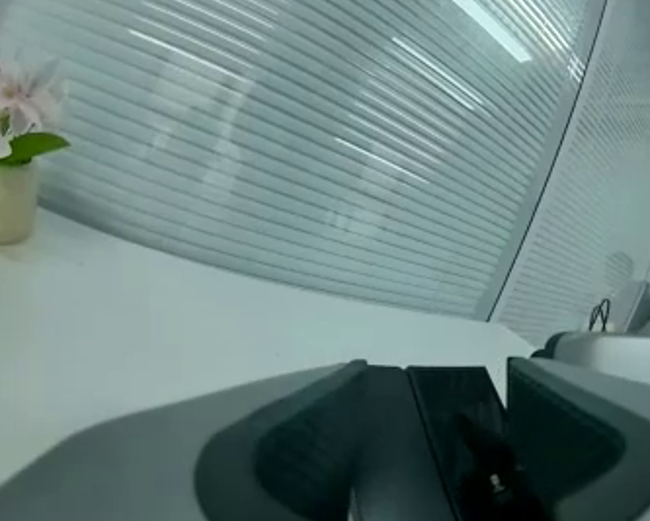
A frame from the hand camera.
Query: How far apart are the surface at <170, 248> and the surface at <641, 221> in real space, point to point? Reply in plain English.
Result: Straight-line distance, the surface at <170, 248> to the surface at <641, 221>: 1.45 m.
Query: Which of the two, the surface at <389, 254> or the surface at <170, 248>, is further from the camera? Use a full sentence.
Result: As for the surface at <389, 254> and the surface at <170, 248>, the farther away is the surface at <389, 254>.
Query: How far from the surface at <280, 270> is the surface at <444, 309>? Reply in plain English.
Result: Straight-line distance, the surface at <444, 309> to the surface at <280, 270>: 0.36 m.
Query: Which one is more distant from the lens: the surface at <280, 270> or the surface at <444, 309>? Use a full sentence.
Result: Between the surface at <444, 309> and the surface at <280, 270>, the one that lies farther from the camera is the surface at <444, 309>.
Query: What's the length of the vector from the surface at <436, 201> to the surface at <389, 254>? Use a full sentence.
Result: The real-world distance between the surface at <436, 201> and the surface at <389, 254> is approximately 0.14 m.
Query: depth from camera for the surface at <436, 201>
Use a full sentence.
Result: The camera is separated from the surface at <436, 201> by 0.52 m.
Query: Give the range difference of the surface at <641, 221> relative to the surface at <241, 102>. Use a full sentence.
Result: Taking the surface at <241, 102> as the reference, the surface at <641, 221> is farther away by 0.30 m.
